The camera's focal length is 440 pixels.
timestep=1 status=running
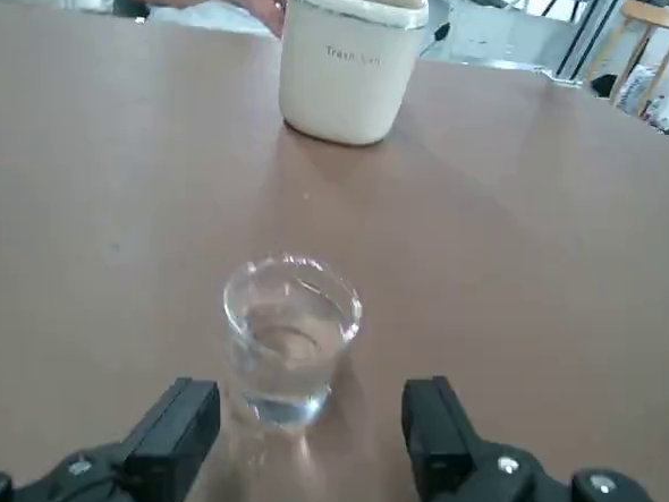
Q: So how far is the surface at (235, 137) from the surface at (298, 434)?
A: 29.6 cm
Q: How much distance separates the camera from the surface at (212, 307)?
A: 26.5 cm
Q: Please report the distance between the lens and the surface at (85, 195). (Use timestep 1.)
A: 31.9 cm
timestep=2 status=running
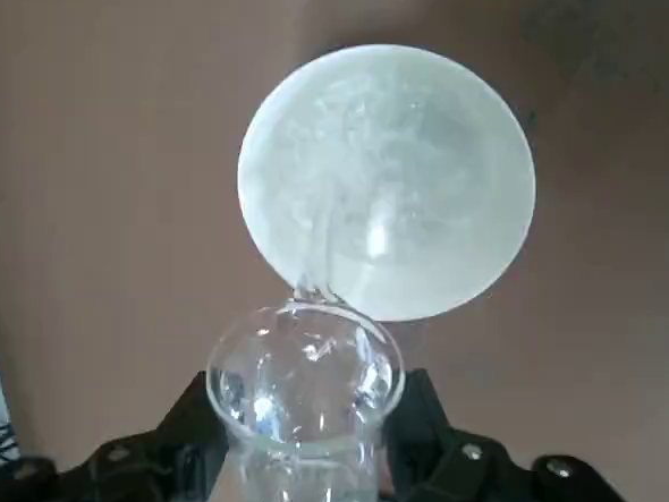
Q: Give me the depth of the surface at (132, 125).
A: 23.2 cm
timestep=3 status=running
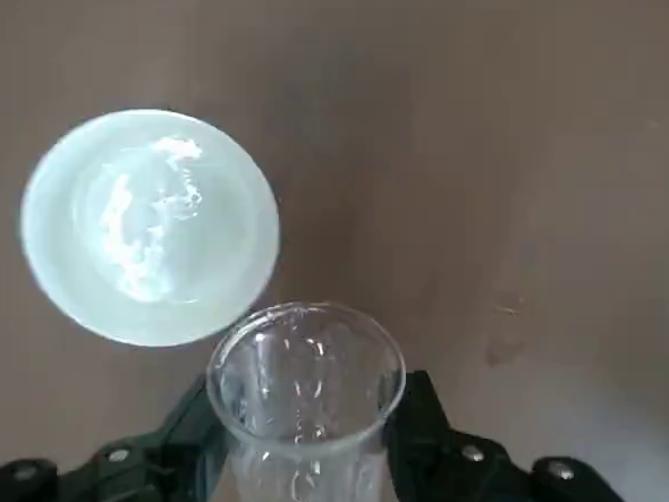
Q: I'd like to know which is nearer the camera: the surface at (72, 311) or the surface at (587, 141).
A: the surface at (72, 311)
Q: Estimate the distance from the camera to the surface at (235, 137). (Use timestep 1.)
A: 42.1 cm
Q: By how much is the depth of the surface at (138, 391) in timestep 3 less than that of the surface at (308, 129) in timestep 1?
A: 16.3 cm
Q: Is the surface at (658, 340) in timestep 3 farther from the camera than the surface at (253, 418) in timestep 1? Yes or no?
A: yes
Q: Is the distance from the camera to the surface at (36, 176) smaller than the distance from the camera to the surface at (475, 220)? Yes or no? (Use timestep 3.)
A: yes
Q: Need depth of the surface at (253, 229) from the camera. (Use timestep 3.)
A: 23.8 cm
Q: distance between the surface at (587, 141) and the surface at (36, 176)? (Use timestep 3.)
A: 34.8 cm
